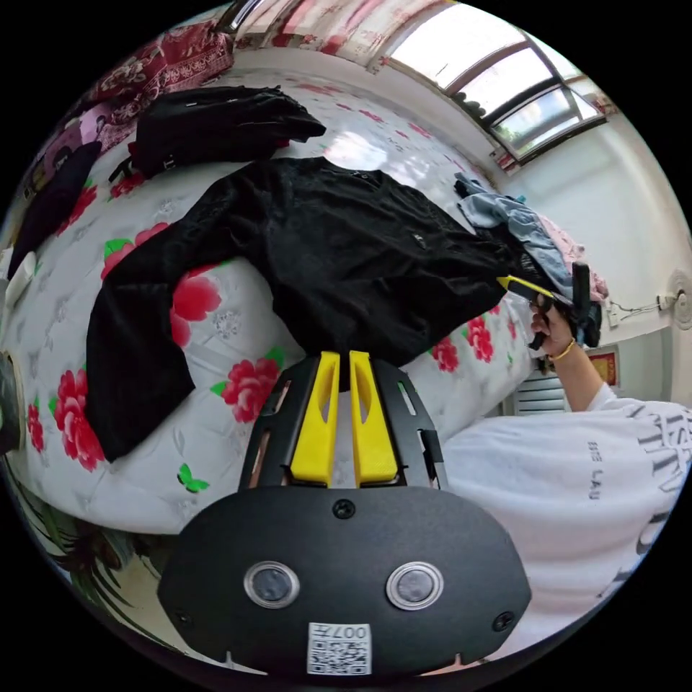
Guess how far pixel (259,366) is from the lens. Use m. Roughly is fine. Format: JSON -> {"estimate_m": 0.22}
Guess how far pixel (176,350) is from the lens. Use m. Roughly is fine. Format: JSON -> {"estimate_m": 0.17}
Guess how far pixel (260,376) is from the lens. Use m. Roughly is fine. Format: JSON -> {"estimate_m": 0.22}
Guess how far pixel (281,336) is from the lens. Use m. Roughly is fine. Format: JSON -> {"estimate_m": 0.24}
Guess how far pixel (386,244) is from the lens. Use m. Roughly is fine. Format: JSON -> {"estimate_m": 0.33}
